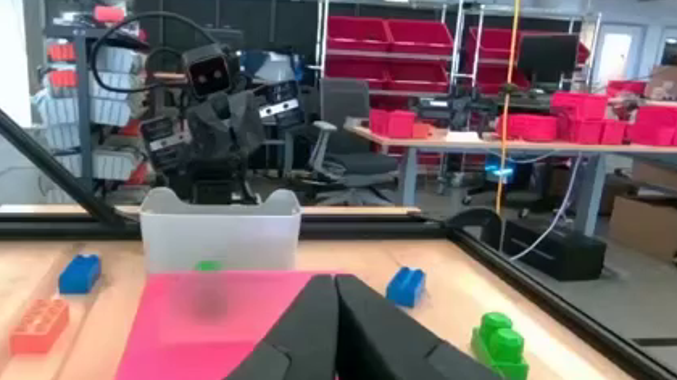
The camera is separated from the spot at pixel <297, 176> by 13.7 ft.
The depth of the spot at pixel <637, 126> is 9.5 ft.
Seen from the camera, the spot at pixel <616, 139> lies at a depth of 9.3 ft.
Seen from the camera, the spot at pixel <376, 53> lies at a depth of 14.8 ft.
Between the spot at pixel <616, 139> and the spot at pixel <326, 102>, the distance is 5.8 ft.
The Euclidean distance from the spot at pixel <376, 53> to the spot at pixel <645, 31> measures 9.1 ft.
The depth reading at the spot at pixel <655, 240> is 11.5 ft.
